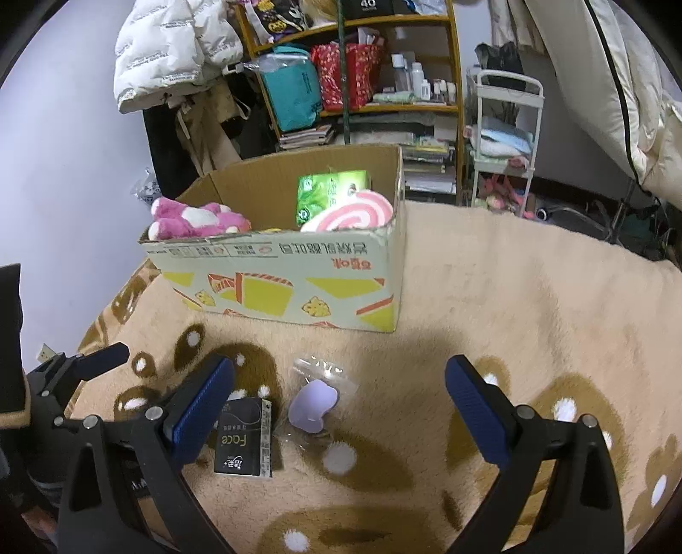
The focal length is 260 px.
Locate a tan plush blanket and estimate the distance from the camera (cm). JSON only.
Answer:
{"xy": [490, 298], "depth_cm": 22.3}

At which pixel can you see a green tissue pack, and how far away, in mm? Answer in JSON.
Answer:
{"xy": [328, 194], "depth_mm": 247}

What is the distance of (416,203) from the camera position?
1.148 feet

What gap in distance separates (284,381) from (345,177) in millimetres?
197

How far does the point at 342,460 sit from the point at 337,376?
2.73 inches

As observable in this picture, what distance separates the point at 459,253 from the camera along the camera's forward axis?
270mm

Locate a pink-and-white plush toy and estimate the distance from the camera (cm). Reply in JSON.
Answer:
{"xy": [196, 220], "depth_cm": 23.2}

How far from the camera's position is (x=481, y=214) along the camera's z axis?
1.016 ft

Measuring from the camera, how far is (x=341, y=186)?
0.243 m

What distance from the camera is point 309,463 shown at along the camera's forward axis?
0.166 meters

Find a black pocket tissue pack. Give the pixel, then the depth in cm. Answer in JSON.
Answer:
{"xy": [245, 439], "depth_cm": 15.6}

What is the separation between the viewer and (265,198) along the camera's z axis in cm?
30.7

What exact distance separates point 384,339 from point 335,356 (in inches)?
1.75

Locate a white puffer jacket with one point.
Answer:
(171, 47)

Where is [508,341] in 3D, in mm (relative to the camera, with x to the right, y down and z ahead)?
(149, 52, 193)

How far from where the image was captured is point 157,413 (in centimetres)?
6.3

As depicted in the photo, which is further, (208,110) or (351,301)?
(208,110)

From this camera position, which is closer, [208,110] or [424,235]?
[424,235]

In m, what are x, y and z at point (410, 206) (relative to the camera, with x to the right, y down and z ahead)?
(0.098, -0.105, 0.344)

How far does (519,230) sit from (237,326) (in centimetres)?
35.5

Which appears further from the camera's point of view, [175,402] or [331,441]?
[331,441]

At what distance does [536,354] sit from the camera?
7.00 inches

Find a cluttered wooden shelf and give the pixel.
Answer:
(452, 73)
